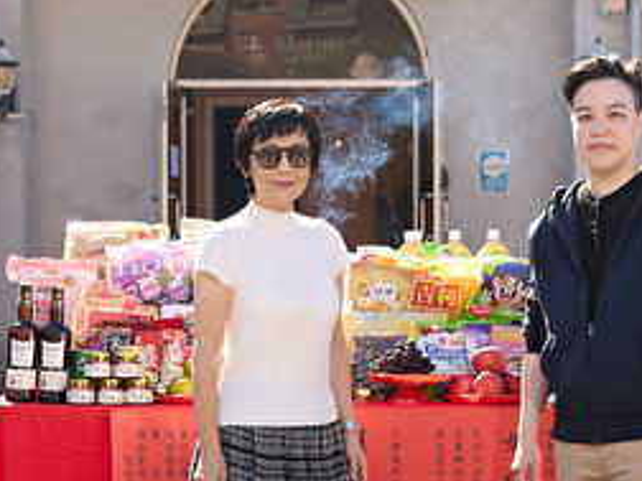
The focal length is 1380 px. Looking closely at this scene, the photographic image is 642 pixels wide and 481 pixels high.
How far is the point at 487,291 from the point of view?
4.96 m

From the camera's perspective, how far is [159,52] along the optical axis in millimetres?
11834

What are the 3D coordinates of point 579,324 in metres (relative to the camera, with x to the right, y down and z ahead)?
(0.71, 0.23, 3.79)

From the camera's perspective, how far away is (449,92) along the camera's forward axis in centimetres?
1188

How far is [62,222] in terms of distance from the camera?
11.9 metres

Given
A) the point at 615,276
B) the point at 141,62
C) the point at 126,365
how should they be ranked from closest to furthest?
1. the point at 615,276
2. the point at 126,365
3. the point at 141,62

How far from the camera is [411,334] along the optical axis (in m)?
4.89

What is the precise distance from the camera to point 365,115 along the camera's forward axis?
11958 millimetres

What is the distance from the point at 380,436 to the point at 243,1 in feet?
26.0

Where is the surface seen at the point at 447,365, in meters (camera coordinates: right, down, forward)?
(0.44, 0.43, 4.80)

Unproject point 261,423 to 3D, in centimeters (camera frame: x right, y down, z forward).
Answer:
(-17, 52, 389)

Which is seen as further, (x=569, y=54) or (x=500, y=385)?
(x=569, y=54)

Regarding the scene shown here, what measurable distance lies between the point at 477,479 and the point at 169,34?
26.2ft

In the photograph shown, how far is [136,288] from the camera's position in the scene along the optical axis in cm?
478

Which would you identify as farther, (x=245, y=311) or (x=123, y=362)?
(x=123, y=362)

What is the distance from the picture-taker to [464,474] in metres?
4.50

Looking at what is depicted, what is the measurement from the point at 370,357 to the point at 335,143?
7209 mm

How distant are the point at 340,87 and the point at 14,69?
275 centimetres

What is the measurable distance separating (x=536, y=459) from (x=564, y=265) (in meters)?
0.58

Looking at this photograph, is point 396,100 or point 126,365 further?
point 396,100

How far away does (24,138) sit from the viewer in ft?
38.2

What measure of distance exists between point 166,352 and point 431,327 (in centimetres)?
96

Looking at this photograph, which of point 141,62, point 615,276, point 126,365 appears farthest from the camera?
point 141,62
